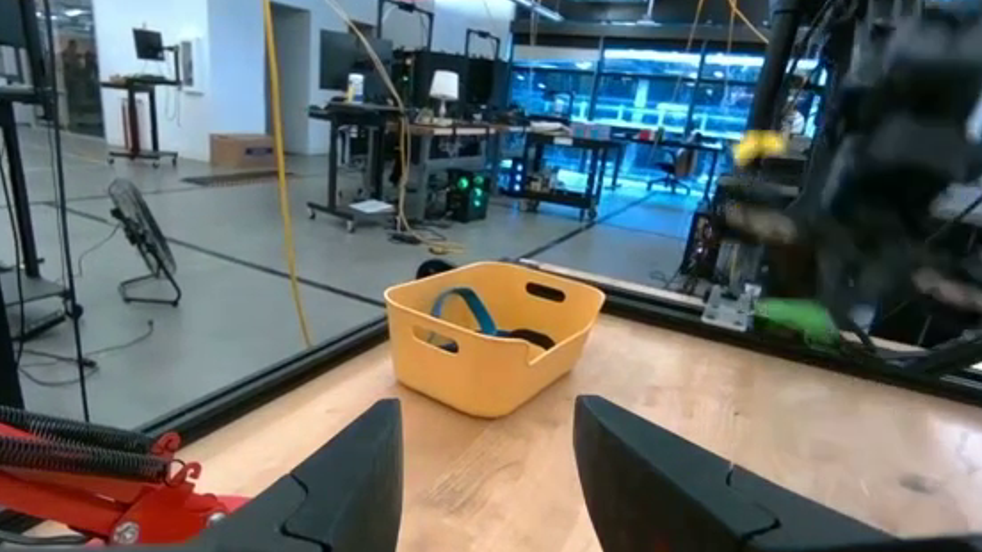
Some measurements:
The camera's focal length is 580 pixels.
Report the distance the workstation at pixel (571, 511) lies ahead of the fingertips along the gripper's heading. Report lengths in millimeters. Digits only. 204
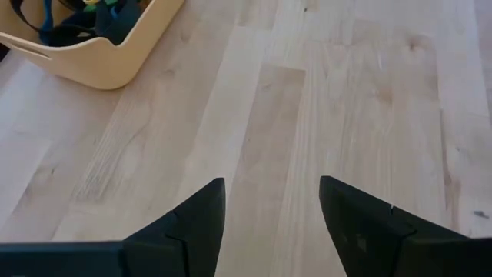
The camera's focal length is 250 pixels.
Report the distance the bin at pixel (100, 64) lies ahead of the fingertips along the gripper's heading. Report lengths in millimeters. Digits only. 132
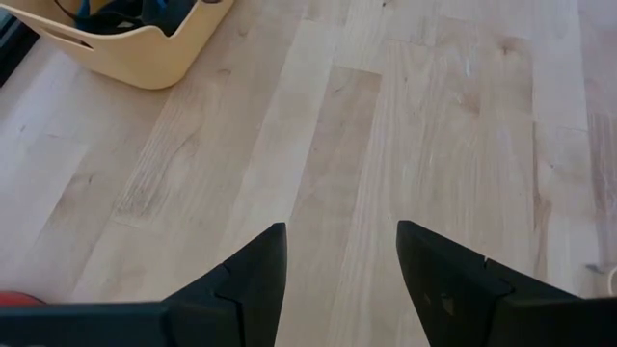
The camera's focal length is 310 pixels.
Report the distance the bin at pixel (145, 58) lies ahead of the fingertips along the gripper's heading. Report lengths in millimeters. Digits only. 159
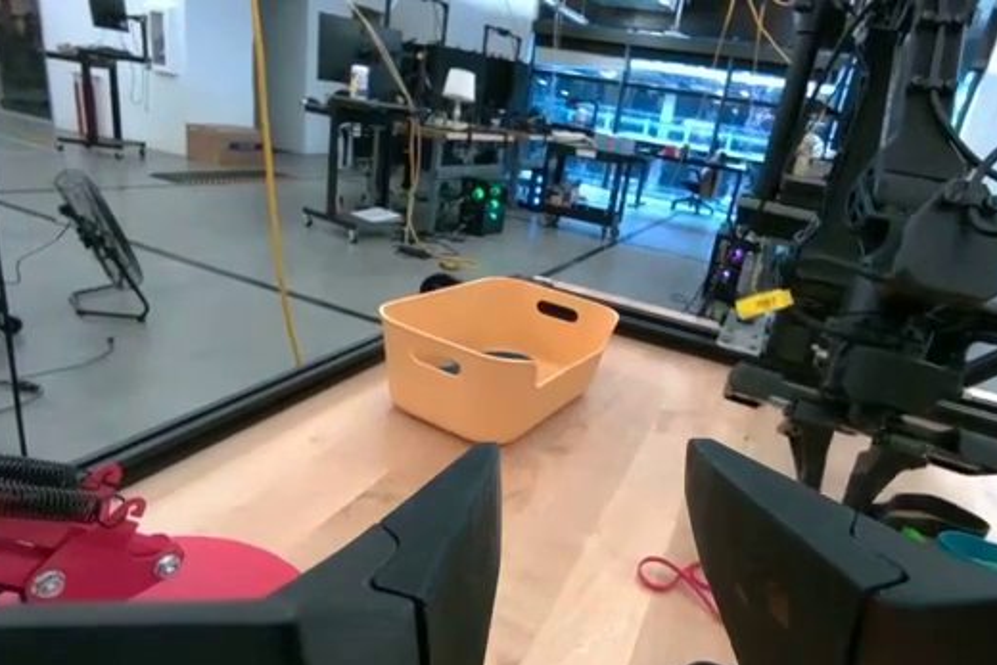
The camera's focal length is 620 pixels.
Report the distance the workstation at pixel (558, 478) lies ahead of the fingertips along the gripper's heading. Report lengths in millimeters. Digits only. 287
